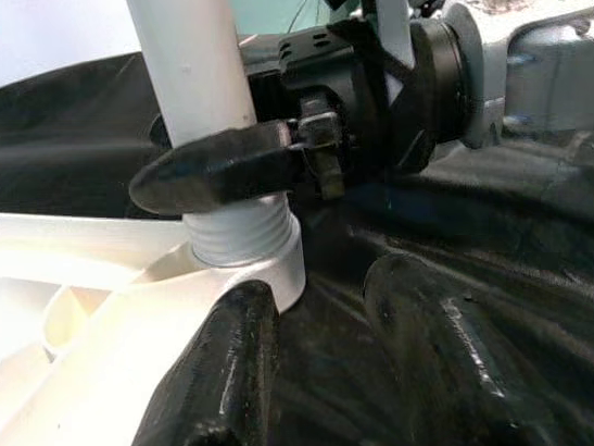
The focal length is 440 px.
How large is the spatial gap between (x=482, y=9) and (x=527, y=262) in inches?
4.52

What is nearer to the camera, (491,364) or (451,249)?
(491,364)

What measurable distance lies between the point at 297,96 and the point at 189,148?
0.042 m

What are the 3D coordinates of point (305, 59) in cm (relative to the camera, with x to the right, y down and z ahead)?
(0.3, -5.6, 15.2)

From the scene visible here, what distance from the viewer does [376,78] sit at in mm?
150

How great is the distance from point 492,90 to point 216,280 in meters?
0.120

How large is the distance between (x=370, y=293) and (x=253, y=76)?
0.335 feet

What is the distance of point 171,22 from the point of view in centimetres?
13.7

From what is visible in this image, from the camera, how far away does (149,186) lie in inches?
6.09

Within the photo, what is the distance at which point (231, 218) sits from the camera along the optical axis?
0.524 ft

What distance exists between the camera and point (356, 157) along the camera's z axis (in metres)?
0.156

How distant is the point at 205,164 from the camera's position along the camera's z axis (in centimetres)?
14.4

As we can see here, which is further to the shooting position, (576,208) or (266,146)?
(576,208)

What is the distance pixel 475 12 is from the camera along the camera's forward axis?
0.493ft

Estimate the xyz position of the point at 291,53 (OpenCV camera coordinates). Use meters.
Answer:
(-0.002, -0.061, 0.160)

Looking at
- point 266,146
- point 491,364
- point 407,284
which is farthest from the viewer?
point 266,146

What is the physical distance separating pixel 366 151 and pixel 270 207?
0.040 m

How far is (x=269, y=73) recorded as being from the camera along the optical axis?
0.165 meters

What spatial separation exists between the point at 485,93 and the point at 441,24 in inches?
1.17

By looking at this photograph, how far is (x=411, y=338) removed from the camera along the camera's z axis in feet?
0.253

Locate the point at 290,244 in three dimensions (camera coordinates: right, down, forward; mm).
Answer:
(-3, 9, 178)

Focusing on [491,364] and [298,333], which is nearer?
[491,364]

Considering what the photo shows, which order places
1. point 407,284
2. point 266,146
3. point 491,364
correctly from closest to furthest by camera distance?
1. point 491,364
2. point 407,284
3. point 266,146
